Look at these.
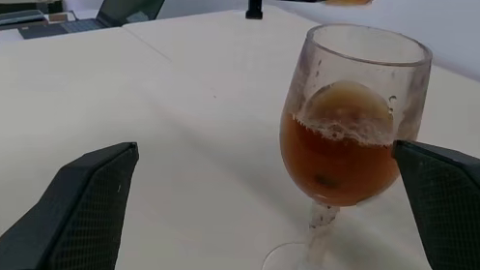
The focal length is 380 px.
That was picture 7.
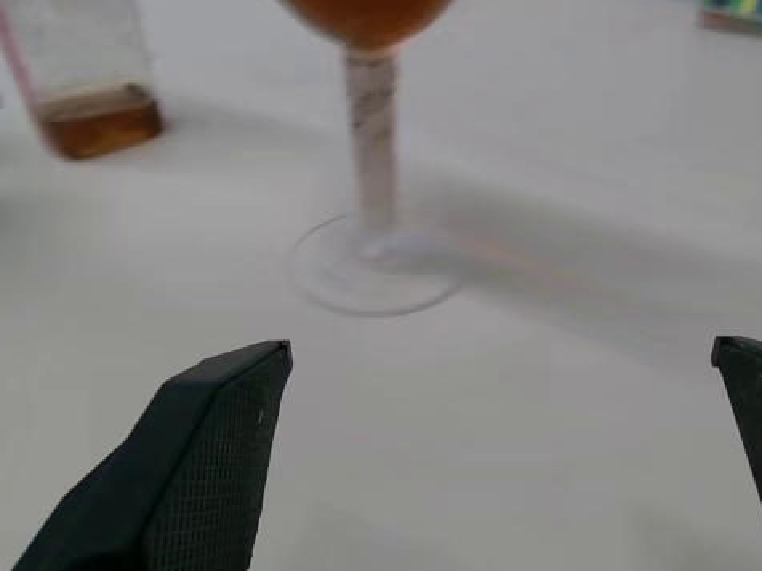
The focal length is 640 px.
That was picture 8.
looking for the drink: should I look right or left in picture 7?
right
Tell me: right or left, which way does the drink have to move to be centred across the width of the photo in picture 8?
right
